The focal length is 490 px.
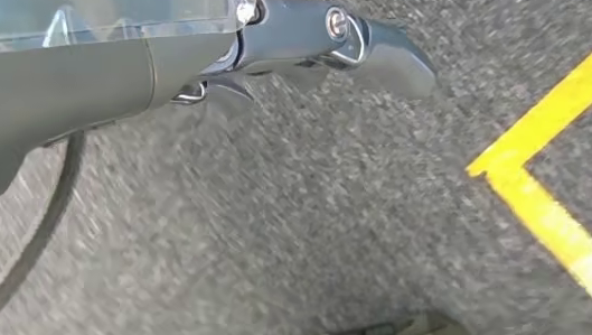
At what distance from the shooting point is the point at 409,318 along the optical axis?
0.59m

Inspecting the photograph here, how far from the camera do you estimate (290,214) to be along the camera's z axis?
664 millimetres

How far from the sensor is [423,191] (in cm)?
59.3

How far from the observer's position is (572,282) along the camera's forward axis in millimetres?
521

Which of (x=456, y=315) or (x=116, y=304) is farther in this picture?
(x=116, y=304)

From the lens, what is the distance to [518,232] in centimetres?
54.6

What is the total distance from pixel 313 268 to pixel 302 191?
0.345 ft

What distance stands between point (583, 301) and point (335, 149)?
0.34m

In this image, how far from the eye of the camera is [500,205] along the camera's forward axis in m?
0.56

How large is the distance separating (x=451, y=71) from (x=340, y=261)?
275 millimetres

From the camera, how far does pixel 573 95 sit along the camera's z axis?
0.53 metres

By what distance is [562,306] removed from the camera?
524mm

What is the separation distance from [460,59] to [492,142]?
107 millimetres

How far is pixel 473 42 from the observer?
57.9 centimetres

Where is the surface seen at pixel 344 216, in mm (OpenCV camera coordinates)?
(64, 65, 633)

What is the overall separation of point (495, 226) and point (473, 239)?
28 millimetres

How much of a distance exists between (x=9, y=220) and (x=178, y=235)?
0.36m

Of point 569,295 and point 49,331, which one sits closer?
point 569,295

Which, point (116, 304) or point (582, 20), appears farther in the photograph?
point (116, 304)

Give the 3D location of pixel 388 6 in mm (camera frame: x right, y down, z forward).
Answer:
(118, -202, 623)

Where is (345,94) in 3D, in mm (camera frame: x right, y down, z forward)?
(65, -94, 640)
